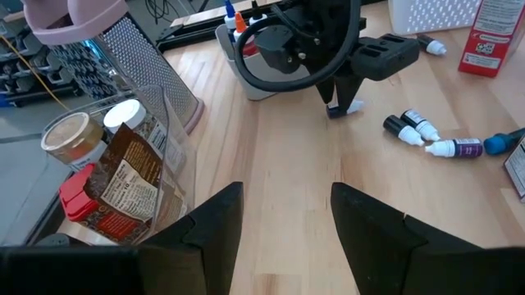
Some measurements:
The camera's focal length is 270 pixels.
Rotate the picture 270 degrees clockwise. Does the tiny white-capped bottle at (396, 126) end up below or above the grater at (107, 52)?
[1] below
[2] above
2
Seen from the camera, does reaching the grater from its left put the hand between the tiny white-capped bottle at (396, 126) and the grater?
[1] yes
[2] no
2
